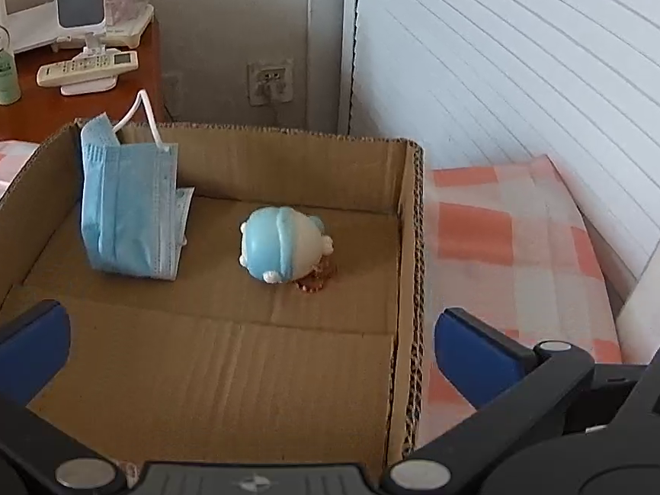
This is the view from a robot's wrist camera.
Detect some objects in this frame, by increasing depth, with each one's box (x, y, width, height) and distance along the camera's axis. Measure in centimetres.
- blue and white toy: [239, 207, 94, 77]; 32.5 cm
- blue face mask: [81, 90, 112, 190]; 34.0 cm
- white remote control: [37, 50, 101, 37]; 70.9 cm
- white smartwatch stand: [59, 30, 58, 66]; 75.2 cm
- white wall socket: [247, 59, 46, 47]; 106.3 cm

